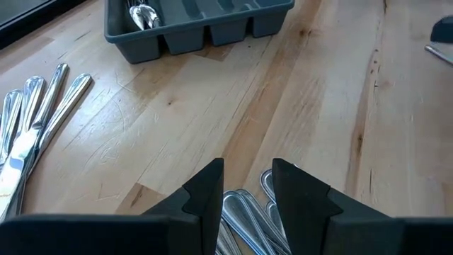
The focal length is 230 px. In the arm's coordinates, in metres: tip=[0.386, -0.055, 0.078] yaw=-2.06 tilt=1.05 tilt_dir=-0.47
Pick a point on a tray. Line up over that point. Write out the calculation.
Tray: pixel (227, 18)
Spot straight below the gripper: (244, 223)
Gap right in the image ≈ -0.012 m
Gap up in the image ≈ 0.226 m
Image right, in the arm's axes = (cos(yaw), sin(yaw)) = (cos(-2.06), sin(-2.06)) = (-0.470, -0.883)
Image up, in the arm's axes = (-sin(yaw), cos(yaw)) = (0.883, -0.470)
Move = gap right × image right + gap up × image up = -0.012 × (-0.470, -0.883) + 0.226 × (0.883, -0.470) = (0.205, -0.096) m
New position = tip + move = (0.386, -0.055) + (0.205, -0.096) = (0.591, -0.151) m
Length of the move = √(0.205² + (-0.096)²) = 0.226 m
Lined up before moving (within 0.02 m)? 0.226 ≥ 0.02, so no
